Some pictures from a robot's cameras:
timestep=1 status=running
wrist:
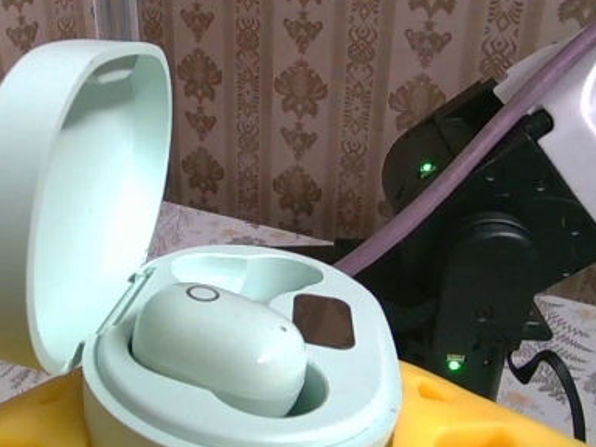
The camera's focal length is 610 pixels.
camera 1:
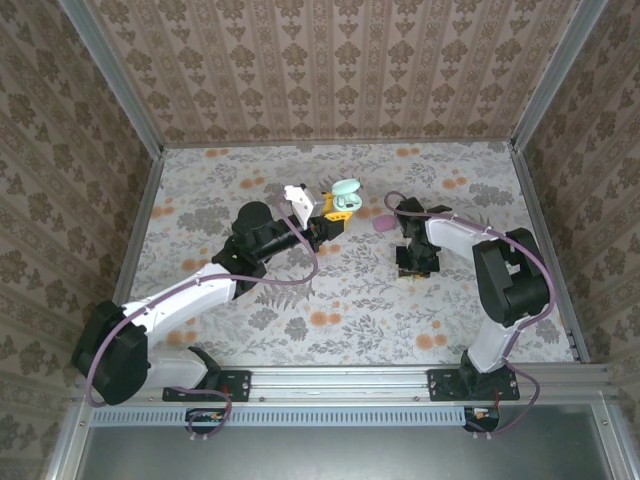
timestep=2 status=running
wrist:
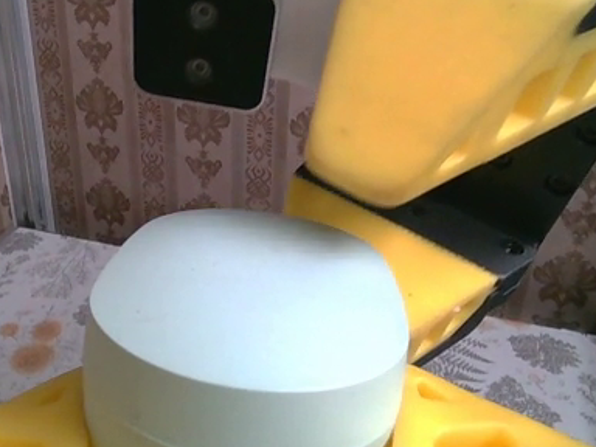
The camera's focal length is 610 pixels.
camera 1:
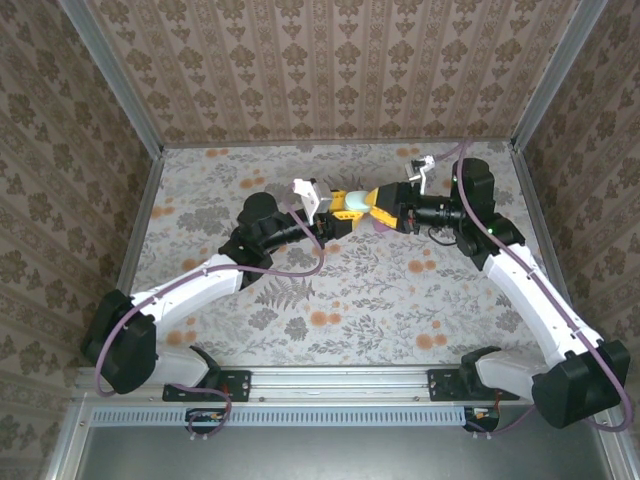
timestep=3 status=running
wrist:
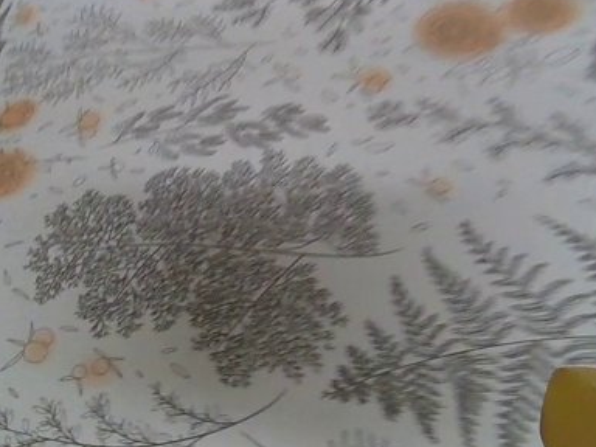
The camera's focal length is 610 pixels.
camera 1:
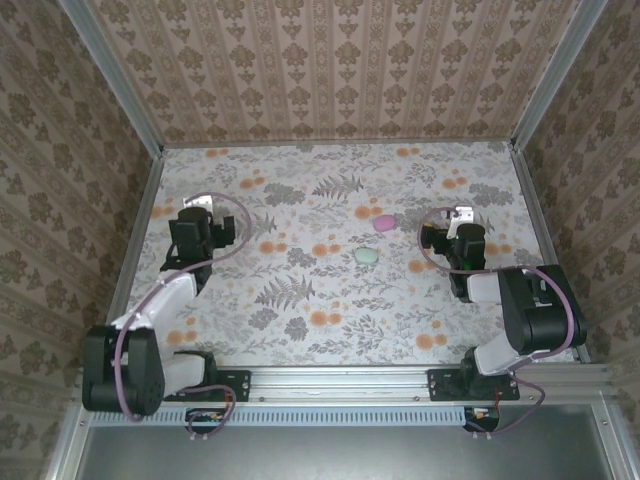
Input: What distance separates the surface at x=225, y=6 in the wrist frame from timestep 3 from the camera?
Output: 335 millimetres
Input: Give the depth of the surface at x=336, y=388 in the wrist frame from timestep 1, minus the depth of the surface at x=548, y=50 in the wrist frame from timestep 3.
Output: -223 millimetres
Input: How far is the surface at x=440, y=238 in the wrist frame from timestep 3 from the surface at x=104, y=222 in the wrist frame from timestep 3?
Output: 148 millimetres
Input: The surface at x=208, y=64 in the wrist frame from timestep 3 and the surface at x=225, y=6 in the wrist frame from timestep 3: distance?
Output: 44 millimetres
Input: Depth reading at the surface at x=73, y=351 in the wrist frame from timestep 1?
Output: 79 millimetres
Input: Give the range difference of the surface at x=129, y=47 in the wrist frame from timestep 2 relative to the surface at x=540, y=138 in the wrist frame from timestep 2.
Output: 540 millimetres
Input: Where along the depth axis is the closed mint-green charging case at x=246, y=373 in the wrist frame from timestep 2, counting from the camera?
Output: 60 millimetres
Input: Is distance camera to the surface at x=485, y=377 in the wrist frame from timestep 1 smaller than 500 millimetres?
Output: yep
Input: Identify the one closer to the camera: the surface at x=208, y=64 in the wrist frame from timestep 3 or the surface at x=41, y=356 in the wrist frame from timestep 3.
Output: the surface at x=41, y=356 in the wrist frame from timestep 3
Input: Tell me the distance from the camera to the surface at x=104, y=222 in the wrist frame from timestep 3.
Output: 273 millimetres
